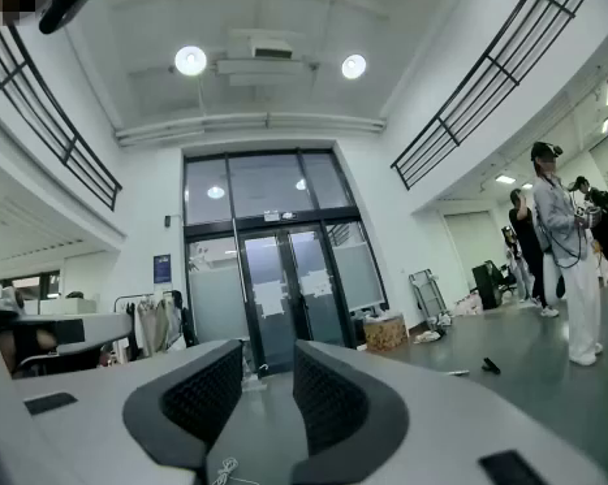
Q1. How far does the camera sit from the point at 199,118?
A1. I'd estimate 354.3 cm.

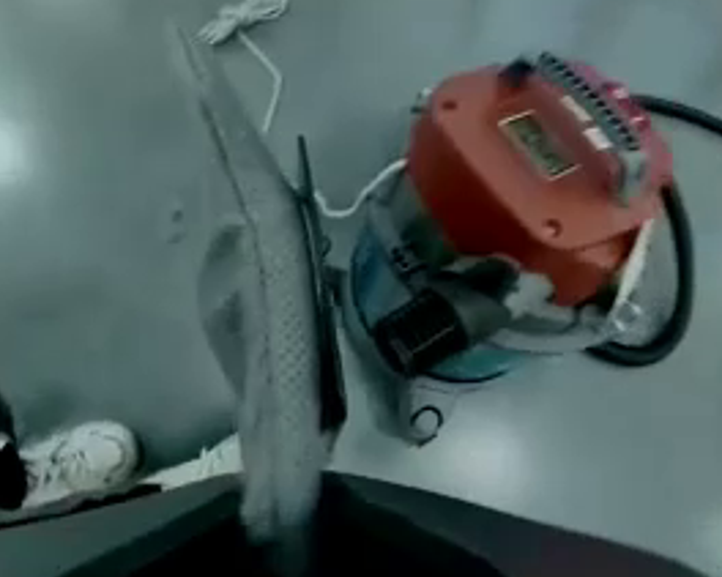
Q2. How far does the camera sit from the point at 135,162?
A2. I'd estimate 78.6 cm.

